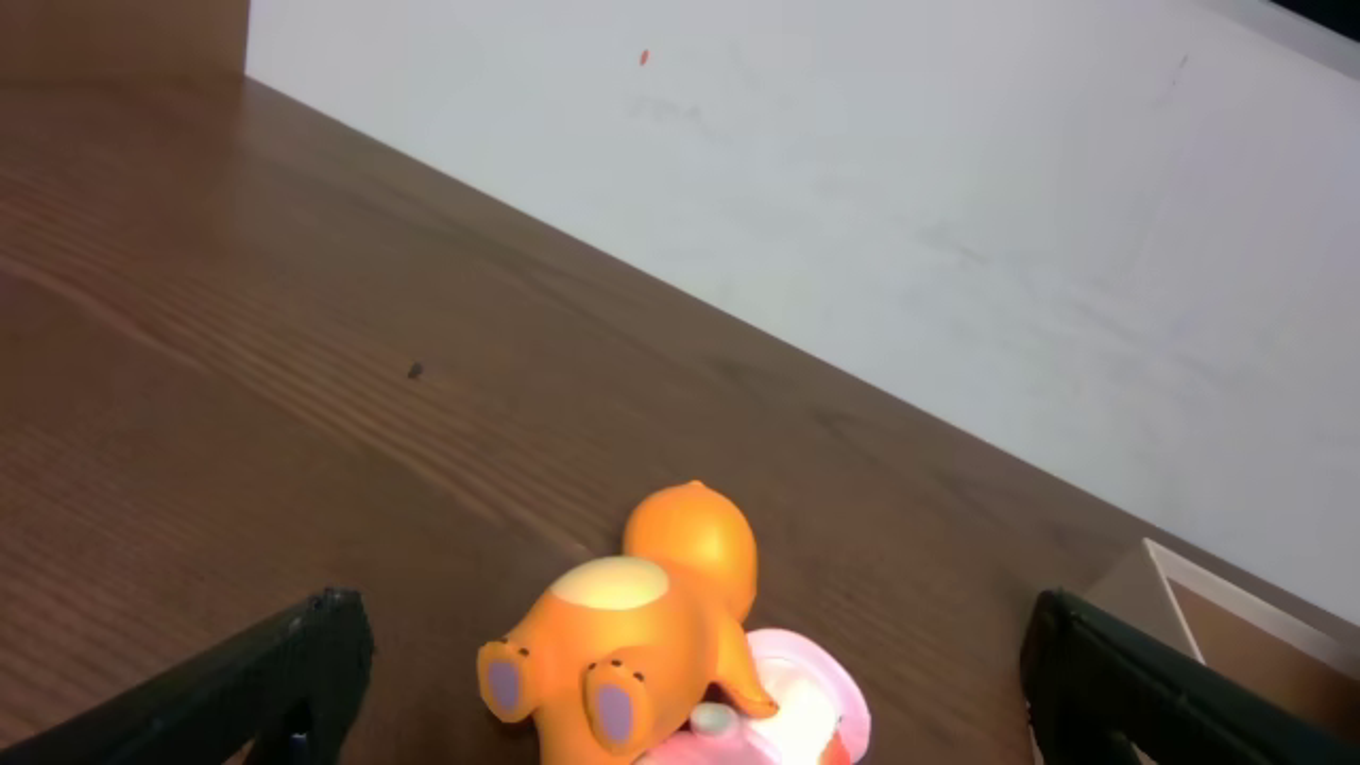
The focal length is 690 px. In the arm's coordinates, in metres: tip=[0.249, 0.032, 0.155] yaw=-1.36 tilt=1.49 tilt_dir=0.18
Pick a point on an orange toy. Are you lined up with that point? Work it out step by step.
Orange toy: pixel (621, 647)
Spot straight below the gripper: below the image
Offset right in the image ≈ 0.022 m
Offset up in the image ≈ 0.075 m
Image right, in the arm's axes = (cos(yaw), sin(yaw)) = (cos(-1.36), sin(-1.36)) = (0.209, -0.978)
Image up, in the arm's axes = (-sin(yaw), cos(yaw)) = (0.978, 0.209)
Move = offset right × image right + offset up × image up = 0.022 × (0.209, -0.978) + 0.075 × (0.978, 0.209) = (0.078, -0.006) m
New position = tip + move = (0.249, 0.032) + (0.078, -0.006) = (0.327, 0.026) m
Distance to move = √(0.078² + (-0.006)²) = 0.078 m
Lined up (within 0.02 m)? 0.078 ≥ 0.02, so no
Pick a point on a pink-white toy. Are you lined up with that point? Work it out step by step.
Pink-white toy: pixel (814, 734)
Spot straight below the gripper: below the image
Offset right in the image ≈ 0.099 m
Offset up in the image ≈ 0.076 m
Image right, in the arm's axes = (cos(yaw), sin(yaw)) = (cos(-1.36), sin(-1.36)) = (0.209, -0.978)
Image up, in the arm's axes = (-sin(yaw), cos(yaw)) = (0.978, 0.209)
Move = offset right × image right + offset up × image up = 0.099 × (0.209, -0.978) + 0.076 × (0.978, 0.209) = (0.095, -0.081) m
New position = tip + move = (0.249, 0.032) + (0.095, -0.081) = (0.344, -0.049) m
Distance to move = √(0.095² + (-0.081)²) = 0.125 m
Lined up (within 0.02 m)? 0.125 ≥ 0.02, so no
